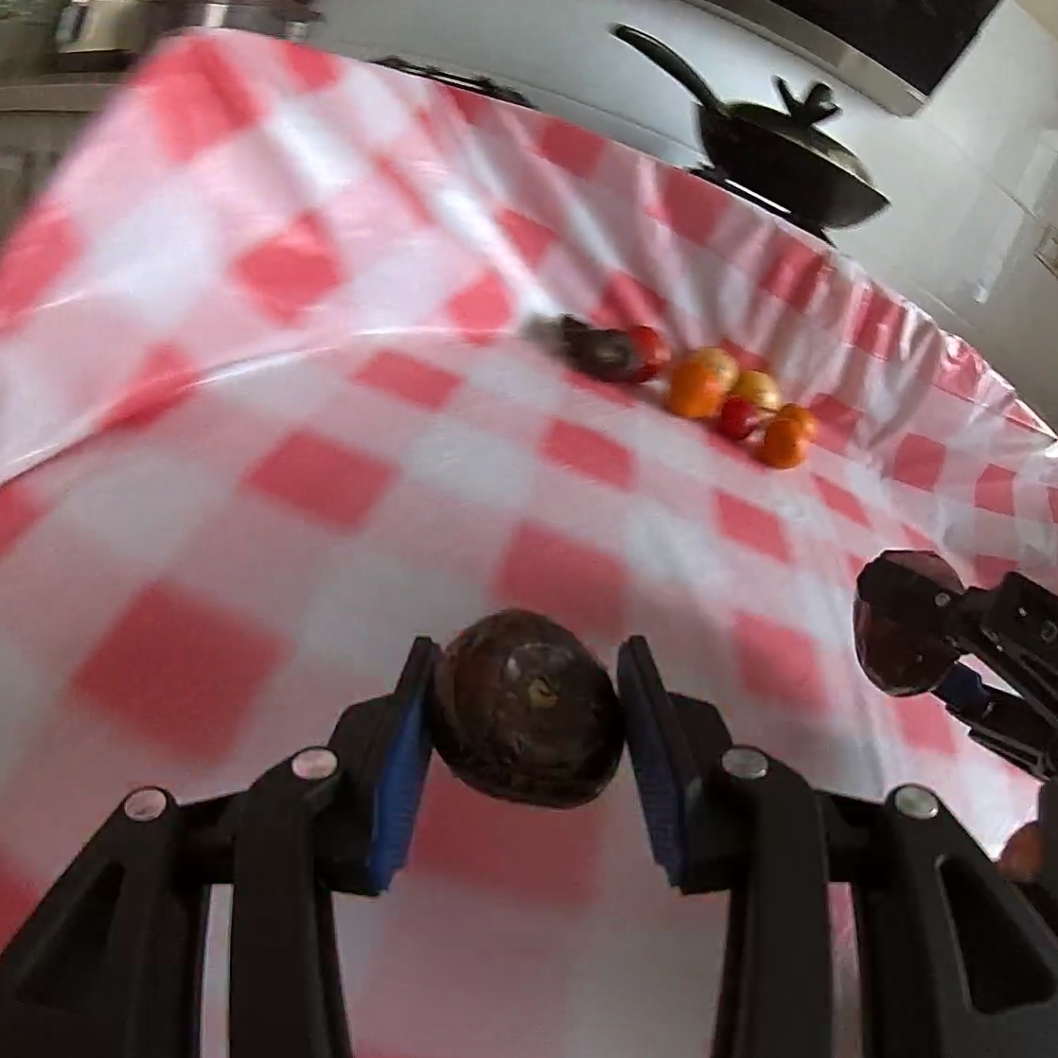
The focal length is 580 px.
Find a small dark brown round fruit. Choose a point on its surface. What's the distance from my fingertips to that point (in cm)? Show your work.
Where the fingertips would meet: pixel (532, 662), depth ≈ 13.1 cm
Small dark brown round fruit: pixel (527, 723), depth ≈ 9.8 cm
Forward = object depth − fingertip depth = 9.8 − 13.1 = -3.3 cm
Right of the fingertips ≈ -0.1 cm
Down from the fingertips ≈ 0.3 cm
Total distance = √(forward² + right² + down²) = √((-3.3)² + (-0.1)² + 0.3²) = 3.3 cm
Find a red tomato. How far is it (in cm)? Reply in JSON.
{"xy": [654, 351], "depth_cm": 44.2}
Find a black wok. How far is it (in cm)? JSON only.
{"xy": [769, 150], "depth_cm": 55.7}
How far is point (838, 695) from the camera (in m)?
0.250
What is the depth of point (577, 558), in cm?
25.9
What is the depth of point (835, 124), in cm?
78.1
